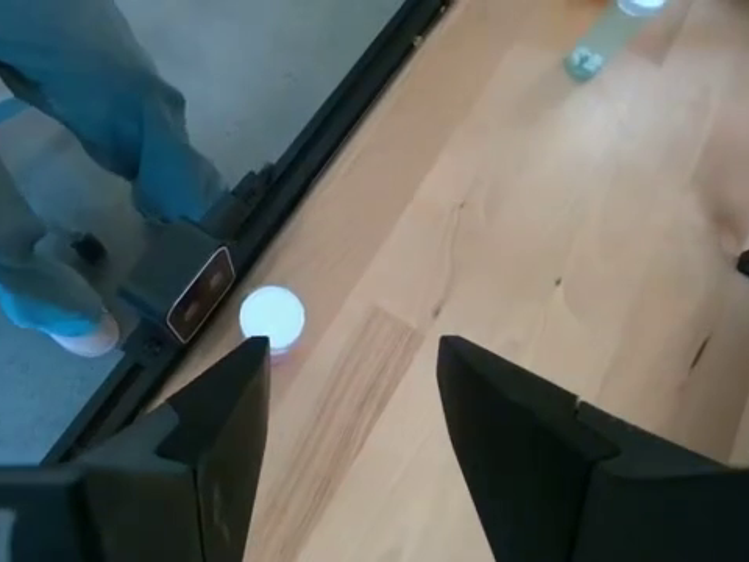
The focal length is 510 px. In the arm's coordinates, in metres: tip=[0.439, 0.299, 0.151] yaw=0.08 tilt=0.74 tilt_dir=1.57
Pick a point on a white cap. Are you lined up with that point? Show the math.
White cap: at (273, 317)
Where the gripper would land if it went straight down: (312, 430)
Gap right in the image ≈ -0.020 m
Gap up in the image ≈ 0.039 m
Image right, in the arm's axes = (cos(yaw), sin(yaw)) = (cos(0.08), sin(0.08)) = (0.997, 0.080)
Image up, in the arm's axes = (-sin(yaw), cos(yaw)) = (-0.080, 0.997)
Move = gap right × image right + gap up × image up = -0.020 × (0.997, 0.080) + 0.039 × (-0.080, 0.997) = (-0.023, 0.037) m
Target = tip + move = (0.439, 0.299) + (-0.023, 0.037) = (0.416, 0.336) m
Length of the move = √((-0.023)² + 0.037²) = 0.044 m
Lined up (within 0.02 m)? 0.044 ≥ 0.02, so no
